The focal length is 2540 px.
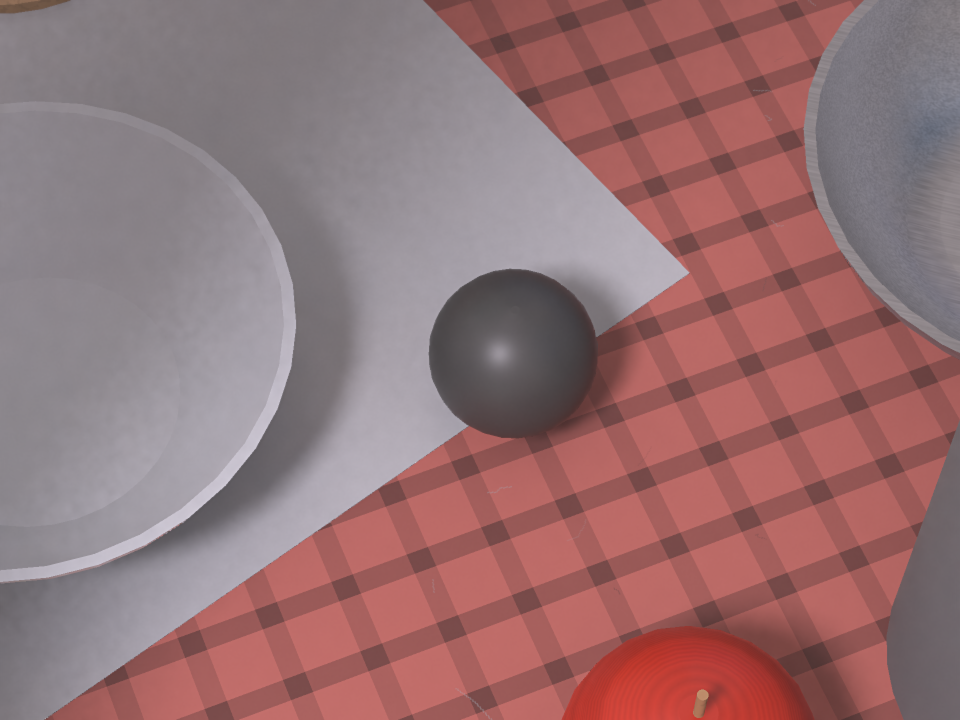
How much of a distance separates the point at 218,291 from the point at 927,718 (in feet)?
0.68

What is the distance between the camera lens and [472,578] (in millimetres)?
633

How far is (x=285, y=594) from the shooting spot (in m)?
0.63

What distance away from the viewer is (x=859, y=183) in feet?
2.21

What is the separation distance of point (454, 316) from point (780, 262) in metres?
0.10

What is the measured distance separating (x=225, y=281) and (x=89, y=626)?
3.73 inches

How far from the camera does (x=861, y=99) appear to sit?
67.8cm

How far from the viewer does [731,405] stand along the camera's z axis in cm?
65.9

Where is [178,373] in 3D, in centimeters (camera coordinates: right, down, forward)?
(-7.8, 0.3, 65.6)

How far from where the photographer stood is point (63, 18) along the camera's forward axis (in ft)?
2.36

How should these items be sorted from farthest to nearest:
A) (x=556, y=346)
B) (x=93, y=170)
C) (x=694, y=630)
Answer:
(x=93, y=170) → (x=556, y=346) → (x=694, y=630)

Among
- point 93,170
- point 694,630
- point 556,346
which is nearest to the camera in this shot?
point 694,630

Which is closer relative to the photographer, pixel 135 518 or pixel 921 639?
pixel 921 639

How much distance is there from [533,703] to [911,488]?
0.373 feet

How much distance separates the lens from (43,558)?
2.015 ft

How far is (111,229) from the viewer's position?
0.67m

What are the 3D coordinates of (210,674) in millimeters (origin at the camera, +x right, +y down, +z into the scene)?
(-66, 77, 620)

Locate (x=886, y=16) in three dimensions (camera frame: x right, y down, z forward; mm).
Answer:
(109, -92, 678)

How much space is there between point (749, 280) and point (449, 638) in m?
0.13

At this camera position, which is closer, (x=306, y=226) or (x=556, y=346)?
(x=556, y=346)

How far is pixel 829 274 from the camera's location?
2.228 feet

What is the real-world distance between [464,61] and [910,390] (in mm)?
157
